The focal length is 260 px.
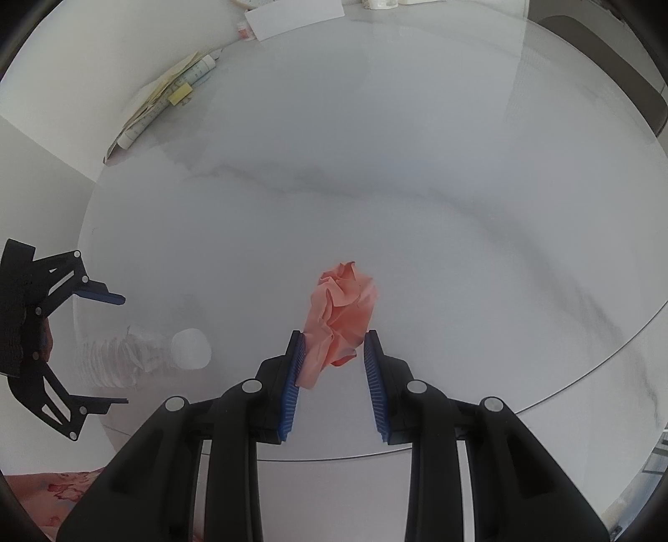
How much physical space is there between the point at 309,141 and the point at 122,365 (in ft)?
1.136

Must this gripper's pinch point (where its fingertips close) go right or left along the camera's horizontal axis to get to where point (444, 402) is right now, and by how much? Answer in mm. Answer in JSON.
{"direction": "right", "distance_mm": 32}

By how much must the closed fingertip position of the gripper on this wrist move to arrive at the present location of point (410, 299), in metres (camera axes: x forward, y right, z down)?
(0.044, 0.052, -0.019)

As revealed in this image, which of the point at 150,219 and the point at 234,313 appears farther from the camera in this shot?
the point at 150,219

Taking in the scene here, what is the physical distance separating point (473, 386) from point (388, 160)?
19.3 cm

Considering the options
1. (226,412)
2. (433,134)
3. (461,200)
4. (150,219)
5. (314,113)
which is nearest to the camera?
(226,412)

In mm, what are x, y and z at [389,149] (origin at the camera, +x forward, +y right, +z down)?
(207, 49, -112)

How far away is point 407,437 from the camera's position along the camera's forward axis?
61 millimetres

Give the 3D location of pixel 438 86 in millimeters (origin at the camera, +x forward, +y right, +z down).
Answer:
(216, 118, -213)

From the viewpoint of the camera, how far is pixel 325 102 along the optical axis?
0.242 meters

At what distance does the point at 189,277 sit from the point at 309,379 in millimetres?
185

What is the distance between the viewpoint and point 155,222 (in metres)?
0.262

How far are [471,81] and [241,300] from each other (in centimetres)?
35.0

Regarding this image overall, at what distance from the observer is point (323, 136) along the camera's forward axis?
228 millimetres

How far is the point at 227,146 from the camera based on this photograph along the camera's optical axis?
261 mm

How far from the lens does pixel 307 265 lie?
0.198 meters

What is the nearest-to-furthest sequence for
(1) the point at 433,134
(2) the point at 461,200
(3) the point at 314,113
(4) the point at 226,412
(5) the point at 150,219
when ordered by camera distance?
(4) the point at 226,412, (2) the point at 461,200, (1) the point at 433,134, (3) the point at 314,113, (5) the point at 150,219

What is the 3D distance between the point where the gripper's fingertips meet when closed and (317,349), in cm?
2.4

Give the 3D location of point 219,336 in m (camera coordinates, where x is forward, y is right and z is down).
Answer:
(0.201, -0.098, 0.053)

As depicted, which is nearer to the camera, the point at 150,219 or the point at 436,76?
the point at 436,76

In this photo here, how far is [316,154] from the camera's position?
0.224 m

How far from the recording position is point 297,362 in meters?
0.098

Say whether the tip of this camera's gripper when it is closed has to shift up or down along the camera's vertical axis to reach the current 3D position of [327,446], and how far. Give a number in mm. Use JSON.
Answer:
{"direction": "down", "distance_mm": 91}

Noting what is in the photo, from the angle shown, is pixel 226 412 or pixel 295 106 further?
pixel 295 106

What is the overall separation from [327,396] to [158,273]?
0.729 ft

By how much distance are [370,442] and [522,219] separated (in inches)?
8.22

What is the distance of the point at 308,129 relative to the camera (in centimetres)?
23.6
